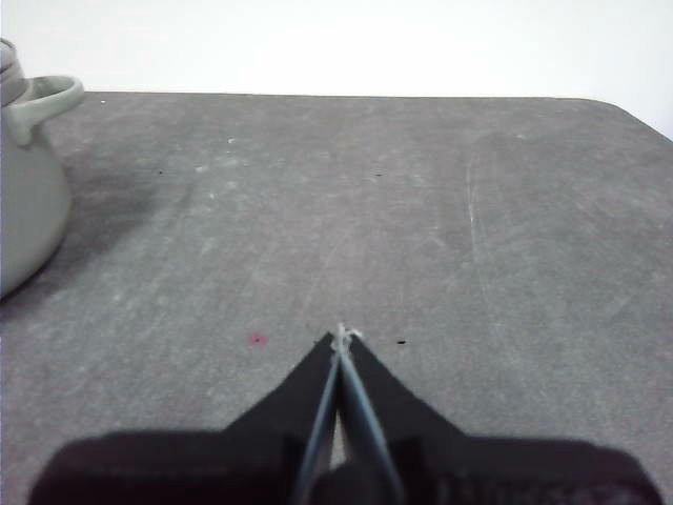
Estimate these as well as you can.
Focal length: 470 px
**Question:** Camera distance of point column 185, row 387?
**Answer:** 0.260 meters

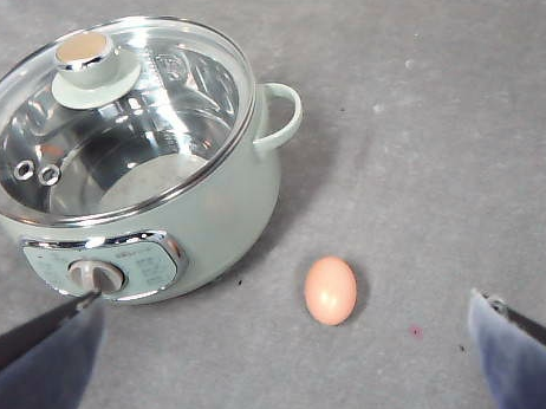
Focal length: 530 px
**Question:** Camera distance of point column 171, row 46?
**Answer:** 0.489 meters

